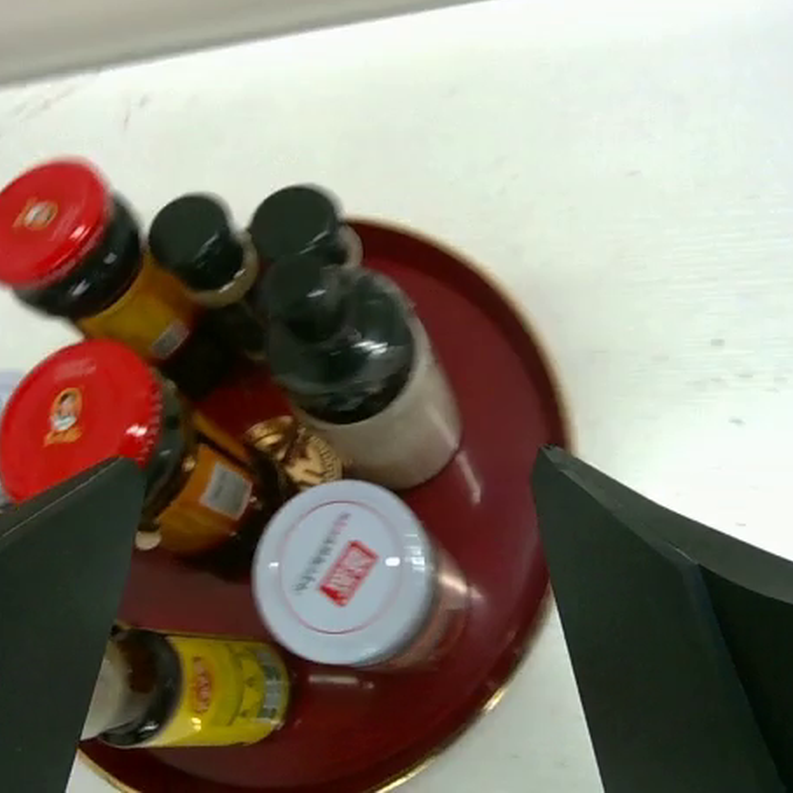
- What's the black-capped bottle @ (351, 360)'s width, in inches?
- It measures about 2.3in.
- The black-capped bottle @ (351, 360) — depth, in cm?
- That's 24.3cm.
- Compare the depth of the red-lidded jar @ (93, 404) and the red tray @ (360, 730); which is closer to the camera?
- The red-lidded jar is closest.
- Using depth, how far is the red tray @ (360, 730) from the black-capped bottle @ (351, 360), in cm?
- They're about 16.7cm apart.
